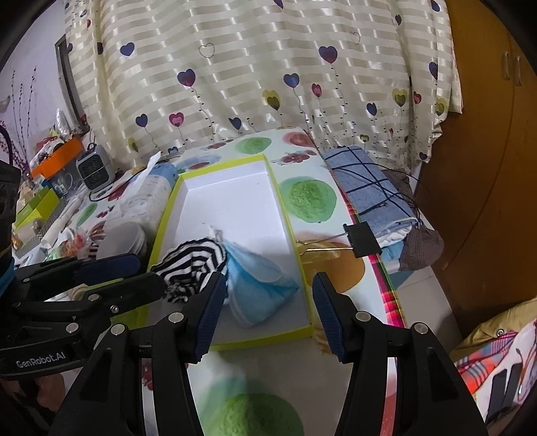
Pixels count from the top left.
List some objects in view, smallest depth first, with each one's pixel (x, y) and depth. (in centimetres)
blue face mask: [257, 286], 16.2 cm
black white striped cloth: [186, 269], 17.7 cm
black binder clip: [363, 243], 20.9 cm
yellow-rimmed white box: [240, 199], 30.1 cm
folded blue cloth: [393, 252], 53.1 cm
folded blue cloth: [364, 183], 55.9 cm

